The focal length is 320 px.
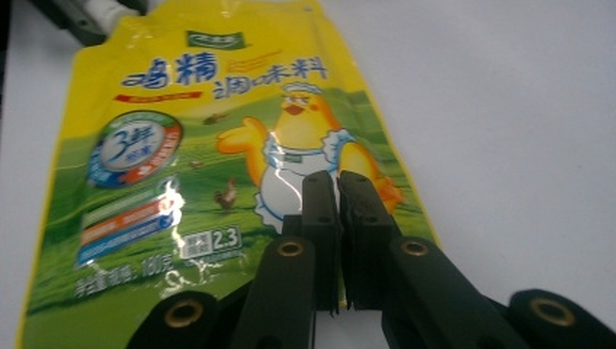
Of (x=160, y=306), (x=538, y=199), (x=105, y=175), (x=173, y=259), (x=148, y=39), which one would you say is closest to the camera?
(x=160, y=306)

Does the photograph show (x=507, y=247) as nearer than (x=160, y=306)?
No

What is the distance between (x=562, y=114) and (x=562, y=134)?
0.65 inches

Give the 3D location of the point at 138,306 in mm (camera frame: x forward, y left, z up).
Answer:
(89, 48, -38)

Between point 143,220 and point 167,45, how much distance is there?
107mm

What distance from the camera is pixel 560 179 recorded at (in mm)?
148

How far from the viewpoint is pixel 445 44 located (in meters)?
0.208

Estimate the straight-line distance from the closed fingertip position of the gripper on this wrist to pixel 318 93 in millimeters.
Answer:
55

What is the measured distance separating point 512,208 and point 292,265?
121mm

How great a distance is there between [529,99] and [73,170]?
23.2cm

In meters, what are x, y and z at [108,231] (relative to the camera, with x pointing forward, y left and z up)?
(0.108, 0.069, -0.020)

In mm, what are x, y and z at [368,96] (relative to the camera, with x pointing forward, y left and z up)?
(165, -32, 40)

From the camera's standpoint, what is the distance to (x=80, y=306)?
0.098 metres

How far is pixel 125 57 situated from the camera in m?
0.166

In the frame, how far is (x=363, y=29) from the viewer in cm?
21.6

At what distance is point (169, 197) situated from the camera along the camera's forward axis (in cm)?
11.2

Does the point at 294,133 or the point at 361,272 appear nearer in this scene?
the point at 361,272

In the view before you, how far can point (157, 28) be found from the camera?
18.0cm

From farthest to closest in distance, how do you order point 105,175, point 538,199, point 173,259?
point 538,199
point 105,175
point 173,259

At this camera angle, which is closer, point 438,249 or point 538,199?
point 438,249

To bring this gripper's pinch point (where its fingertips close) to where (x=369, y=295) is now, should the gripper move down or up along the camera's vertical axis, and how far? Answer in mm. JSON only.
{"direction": "down", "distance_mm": 23}

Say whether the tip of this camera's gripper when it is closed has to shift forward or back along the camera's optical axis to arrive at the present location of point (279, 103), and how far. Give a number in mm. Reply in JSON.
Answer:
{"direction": "forward", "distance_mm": 28}

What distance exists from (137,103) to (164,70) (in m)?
0.025

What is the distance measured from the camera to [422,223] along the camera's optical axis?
10.2cm

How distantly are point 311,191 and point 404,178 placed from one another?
0.199 ft

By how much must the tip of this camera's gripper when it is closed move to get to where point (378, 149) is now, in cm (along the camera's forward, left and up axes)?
(1.7, -2.0, 1.7)

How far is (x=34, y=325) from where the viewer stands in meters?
0.098
